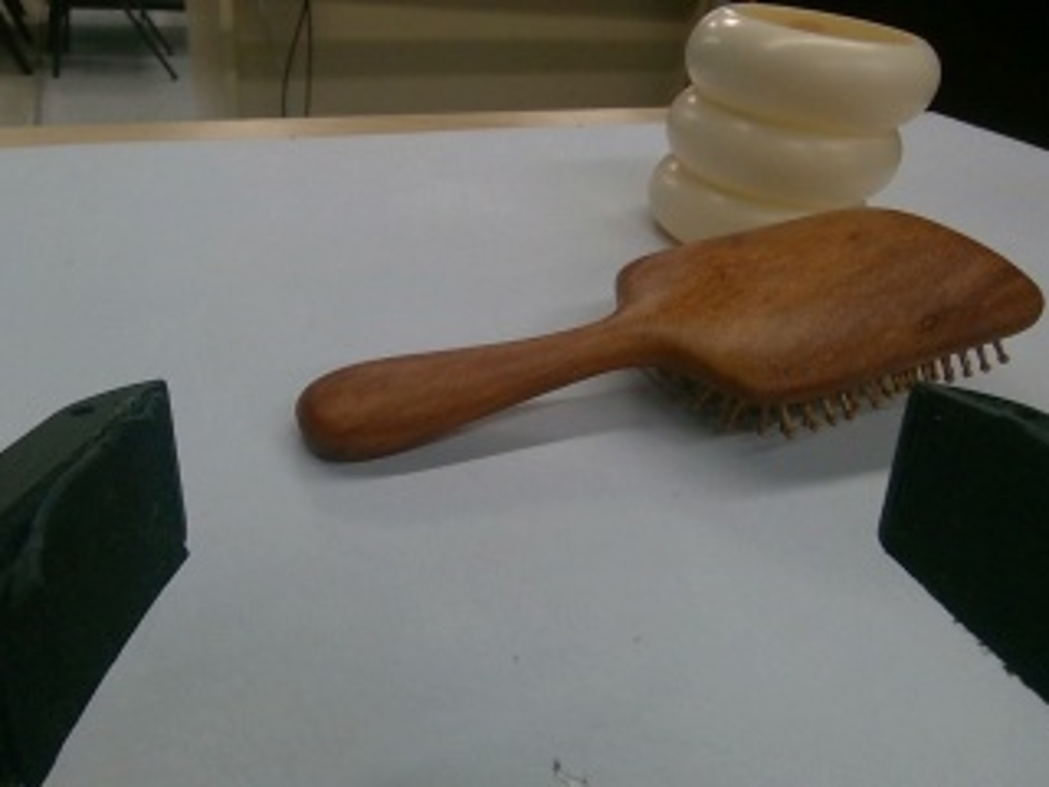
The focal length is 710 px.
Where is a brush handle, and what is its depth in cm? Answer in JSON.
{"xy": [391, 401], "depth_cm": 19.3}
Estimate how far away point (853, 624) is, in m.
0.17
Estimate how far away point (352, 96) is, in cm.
152.6
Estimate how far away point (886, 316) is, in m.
0.21
